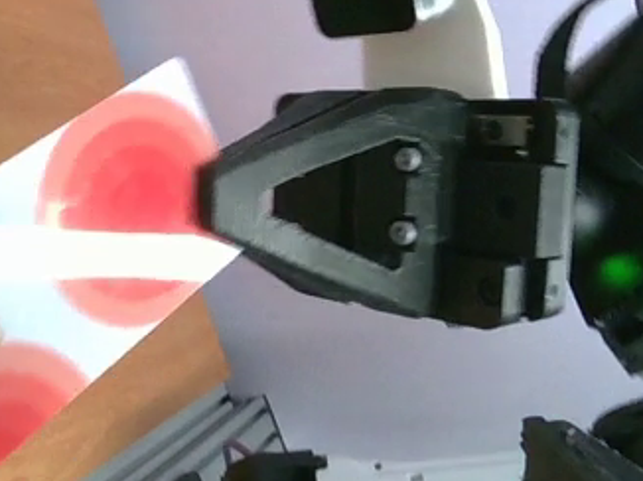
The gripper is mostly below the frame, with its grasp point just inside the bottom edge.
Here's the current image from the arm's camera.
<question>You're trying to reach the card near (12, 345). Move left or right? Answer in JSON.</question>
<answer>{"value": "left"}</answer>
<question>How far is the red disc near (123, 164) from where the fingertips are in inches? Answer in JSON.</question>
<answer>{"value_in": 3.5}</answer>
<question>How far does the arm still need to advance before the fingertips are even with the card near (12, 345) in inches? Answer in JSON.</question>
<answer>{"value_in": 2.2}</answer>
